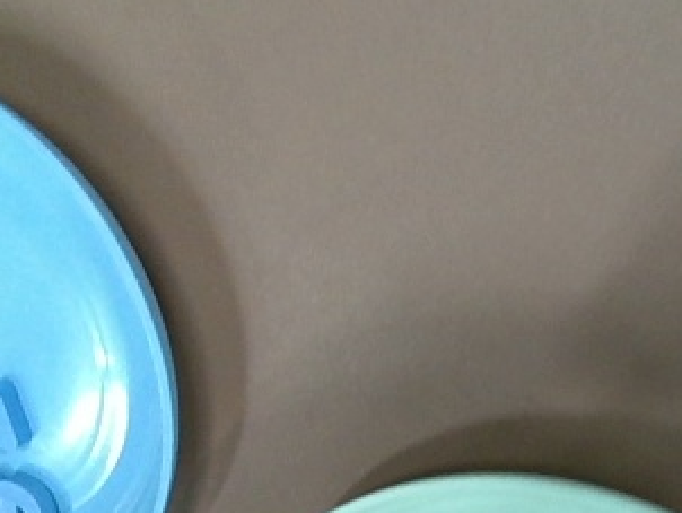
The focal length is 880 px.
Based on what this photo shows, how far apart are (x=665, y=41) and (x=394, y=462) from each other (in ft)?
0.450

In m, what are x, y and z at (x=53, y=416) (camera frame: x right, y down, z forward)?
(-0.098, 0.055, 0.295)

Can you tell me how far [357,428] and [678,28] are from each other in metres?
0.139

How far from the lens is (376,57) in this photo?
0.775 ft

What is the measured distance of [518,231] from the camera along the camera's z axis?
0.762 ft

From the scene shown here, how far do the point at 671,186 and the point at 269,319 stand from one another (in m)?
0.119

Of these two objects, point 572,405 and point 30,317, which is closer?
point 572,405

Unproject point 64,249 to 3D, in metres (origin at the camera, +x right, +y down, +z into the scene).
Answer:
(-0.086, -0.002, 0.276)

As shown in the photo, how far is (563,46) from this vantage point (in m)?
0.219

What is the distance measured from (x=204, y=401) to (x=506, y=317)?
10.3 centimetres

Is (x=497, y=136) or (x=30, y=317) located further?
(x=30, y=317)

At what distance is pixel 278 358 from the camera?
0.873 ft

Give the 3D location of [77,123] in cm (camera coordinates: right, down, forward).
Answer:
(-7.9, -4.0, 27.3)

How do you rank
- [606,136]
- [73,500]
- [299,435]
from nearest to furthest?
[606,136], [299,435], [73,500]

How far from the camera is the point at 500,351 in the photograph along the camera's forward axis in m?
0.241

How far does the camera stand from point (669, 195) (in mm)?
217

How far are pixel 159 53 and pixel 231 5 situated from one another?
2.7 cm

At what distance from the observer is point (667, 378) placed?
22.6cm

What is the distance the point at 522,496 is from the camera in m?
0.231

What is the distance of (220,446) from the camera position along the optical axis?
28.1cm

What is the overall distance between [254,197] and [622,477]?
131 millimetres

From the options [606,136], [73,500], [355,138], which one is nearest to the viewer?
[606,136]

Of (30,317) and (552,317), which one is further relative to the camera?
(30,317)
